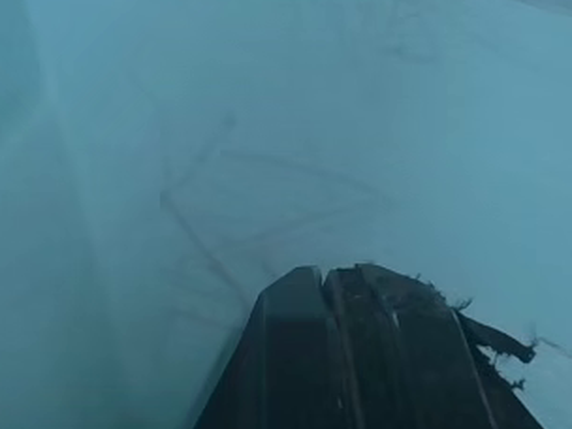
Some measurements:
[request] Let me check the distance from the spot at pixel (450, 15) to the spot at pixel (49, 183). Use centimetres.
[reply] My estimate is 7.5 cm.
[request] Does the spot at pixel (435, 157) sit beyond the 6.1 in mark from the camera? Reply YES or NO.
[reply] NO
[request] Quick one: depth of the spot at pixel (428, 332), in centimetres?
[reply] The spot at pixel (428, 332) sits about 7.1 cm away.
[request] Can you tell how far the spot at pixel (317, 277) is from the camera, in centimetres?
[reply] Looks like 8.7 cm.
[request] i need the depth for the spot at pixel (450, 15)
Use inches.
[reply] It's about 5.2 in away.
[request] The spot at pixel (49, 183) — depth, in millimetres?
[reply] 104 mm or so.
